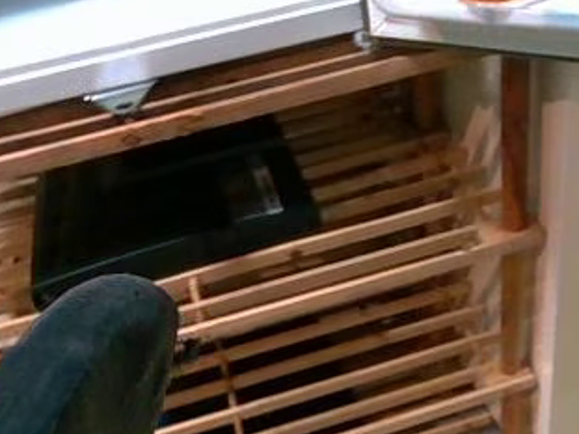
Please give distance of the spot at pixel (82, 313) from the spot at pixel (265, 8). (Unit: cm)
49.7 centimetres
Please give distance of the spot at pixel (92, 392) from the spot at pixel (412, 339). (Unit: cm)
77.0 centimetres
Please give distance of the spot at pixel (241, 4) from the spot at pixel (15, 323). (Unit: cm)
33.2 centimetres
